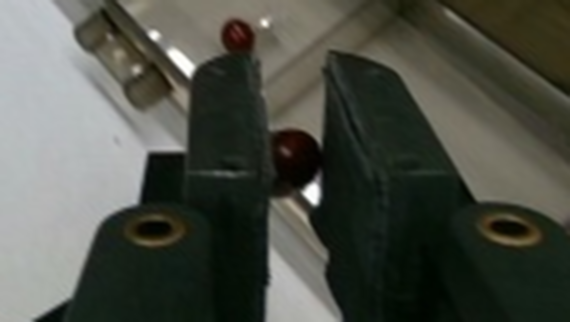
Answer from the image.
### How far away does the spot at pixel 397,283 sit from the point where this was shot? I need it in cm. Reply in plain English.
Estimated at 7.9 centimetres.

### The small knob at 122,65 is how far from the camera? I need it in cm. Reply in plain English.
Estimated at 19.2 centimetres.

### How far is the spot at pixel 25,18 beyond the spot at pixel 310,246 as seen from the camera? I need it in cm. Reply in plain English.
About 4.2 centimetres further away.

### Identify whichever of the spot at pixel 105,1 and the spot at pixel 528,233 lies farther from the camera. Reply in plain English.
the spot at pixel 105,1

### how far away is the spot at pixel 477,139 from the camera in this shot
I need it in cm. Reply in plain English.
Roughly 19.3 centimetres from the viewpoint.

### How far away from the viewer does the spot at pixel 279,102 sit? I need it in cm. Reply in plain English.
Its depth is about 20.2 centimetres.

